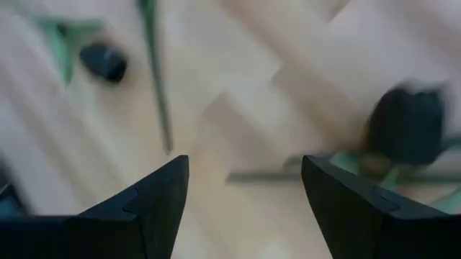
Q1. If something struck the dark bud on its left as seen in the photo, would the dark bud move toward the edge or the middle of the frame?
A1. The edge.

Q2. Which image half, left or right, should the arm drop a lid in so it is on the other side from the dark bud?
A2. Left.

